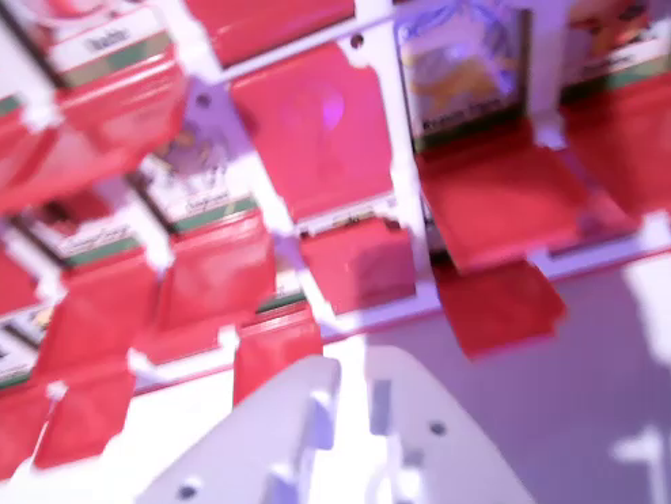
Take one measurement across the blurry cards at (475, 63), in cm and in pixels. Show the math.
Real size ≈ 2.3 cm
Endpoints: (404, 76), (520, 56)
Size in the image = √((520 − 404)² + (76 − 56)²) = 118 px
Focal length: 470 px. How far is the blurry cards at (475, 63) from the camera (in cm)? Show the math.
Depth = focal length × real size / size in the image = 470 × 2.3 / 118 = 9.2 cm
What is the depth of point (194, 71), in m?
0.085
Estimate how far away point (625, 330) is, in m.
0.151
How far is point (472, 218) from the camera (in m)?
0.094
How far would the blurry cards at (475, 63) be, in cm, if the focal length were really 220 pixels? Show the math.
Depth = focal length × real size / size in the image = 220 × 2.3 / 118 = 4.3 cm
